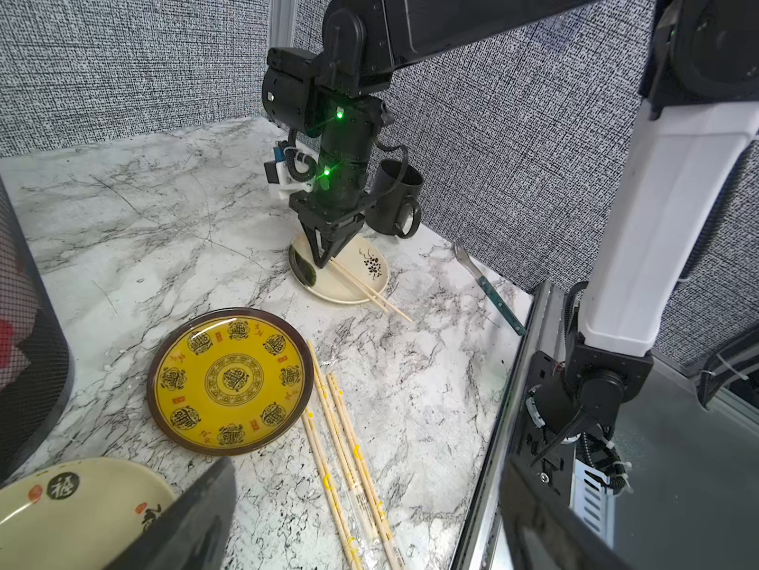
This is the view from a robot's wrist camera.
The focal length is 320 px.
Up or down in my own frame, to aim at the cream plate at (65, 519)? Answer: down
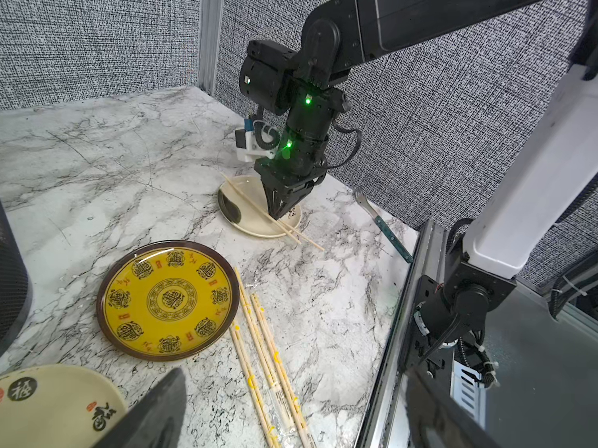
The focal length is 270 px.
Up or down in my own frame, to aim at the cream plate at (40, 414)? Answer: down
